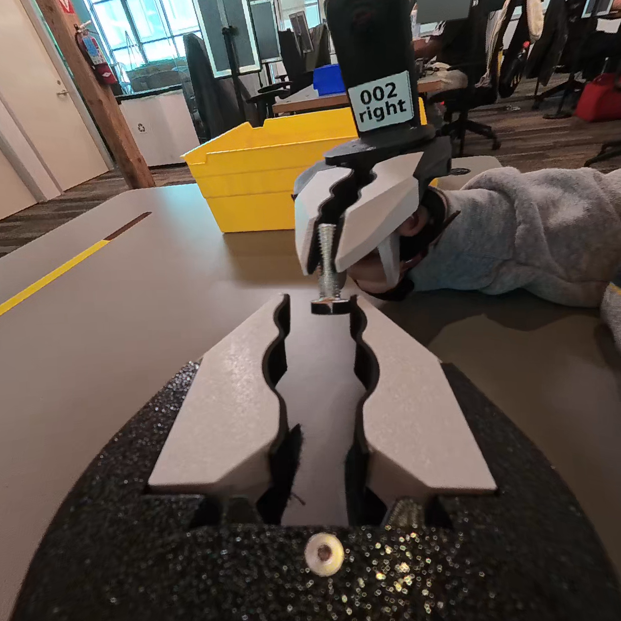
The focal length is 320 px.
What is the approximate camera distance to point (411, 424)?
7.3 centimetres

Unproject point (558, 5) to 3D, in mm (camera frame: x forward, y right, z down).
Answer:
(2988, 2228, -2699)

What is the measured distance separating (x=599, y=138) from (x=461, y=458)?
145.39 inches

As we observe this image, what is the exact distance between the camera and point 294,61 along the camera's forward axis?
306.1 centimetres

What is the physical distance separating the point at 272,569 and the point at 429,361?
0.220ft

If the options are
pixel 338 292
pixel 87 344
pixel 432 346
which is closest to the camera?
pixel 338 292

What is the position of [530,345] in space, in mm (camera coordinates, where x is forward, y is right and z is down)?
(217, 153, 25)

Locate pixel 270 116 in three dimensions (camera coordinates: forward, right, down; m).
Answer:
(2.086, -0.232, -1.183)

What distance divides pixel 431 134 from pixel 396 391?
7.04 inches

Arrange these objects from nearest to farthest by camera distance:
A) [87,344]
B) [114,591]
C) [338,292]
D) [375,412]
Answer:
[114,591] → [375,412] → [338,292] → [87,344]

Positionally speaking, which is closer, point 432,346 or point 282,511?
point 282,511

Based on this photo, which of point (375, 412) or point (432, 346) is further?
point (432, 346)

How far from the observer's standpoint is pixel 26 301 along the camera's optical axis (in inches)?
15.66

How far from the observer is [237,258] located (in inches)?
15.72

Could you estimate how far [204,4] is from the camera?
1539mm

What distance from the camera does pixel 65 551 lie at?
52 mm

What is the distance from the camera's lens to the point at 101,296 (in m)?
0.376

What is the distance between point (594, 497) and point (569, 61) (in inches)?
187.33

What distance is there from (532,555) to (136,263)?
0.476 m

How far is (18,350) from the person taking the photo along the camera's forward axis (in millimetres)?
315

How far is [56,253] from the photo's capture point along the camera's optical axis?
0.509m

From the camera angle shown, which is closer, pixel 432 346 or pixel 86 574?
pixel 86 574
